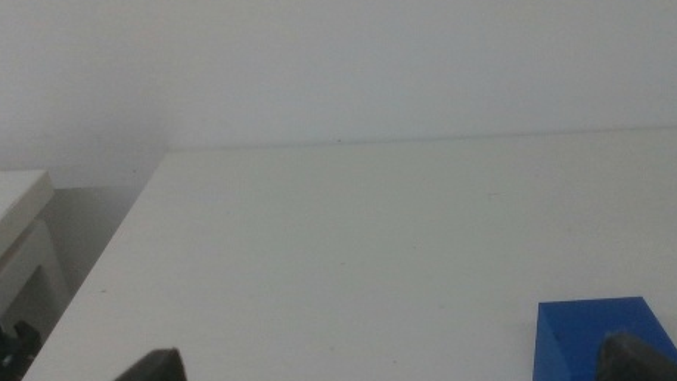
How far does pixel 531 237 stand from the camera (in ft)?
1.540

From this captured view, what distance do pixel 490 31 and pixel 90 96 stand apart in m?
0.372

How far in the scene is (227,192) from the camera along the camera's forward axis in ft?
1.905

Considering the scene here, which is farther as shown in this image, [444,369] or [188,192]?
[188,192]

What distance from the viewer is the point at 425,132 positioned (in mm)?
639

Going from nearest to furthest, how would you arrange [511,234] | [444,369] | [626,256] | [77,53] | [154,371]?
[154,371] → [444,369] → [626,256] → [511,234] → [77,53]

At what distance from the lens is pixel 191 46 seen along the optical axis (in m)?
0.617

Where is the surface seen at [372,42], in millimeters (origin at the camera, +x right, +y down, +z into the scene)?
(31, -132, 603)

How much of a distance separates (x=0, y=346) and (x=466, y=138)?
16.73 inches

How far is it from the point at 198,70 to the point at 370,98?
6.28 inches

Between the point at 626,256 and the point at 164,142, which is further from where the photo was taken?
the point at 164,142

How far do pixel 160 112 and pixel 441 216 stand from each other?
0.982 ft

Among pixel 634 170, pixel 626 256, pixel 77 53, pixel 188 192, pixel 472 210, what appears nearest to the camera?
pixel 626 256

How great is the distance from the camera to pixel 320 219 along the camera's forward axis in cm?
52.1

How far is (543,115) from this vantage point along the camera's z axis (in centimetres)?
62.4

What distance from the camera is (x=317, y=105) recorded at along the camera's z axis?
63.4cm

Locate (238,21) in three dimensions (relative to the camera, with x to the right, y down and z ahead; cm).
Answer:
(-8.7, -14.8, 60.3)

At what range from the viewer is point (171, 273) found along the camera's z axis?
18.54 inches

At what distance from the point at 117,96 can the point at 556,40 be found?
40.6 centimetres

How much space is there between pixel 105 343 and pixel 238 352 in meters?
0.084

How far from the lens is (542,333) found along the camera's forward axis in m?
0.311

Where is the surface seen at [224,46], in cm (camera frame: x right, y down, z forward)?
(-10.1, -12.8, 61.5)
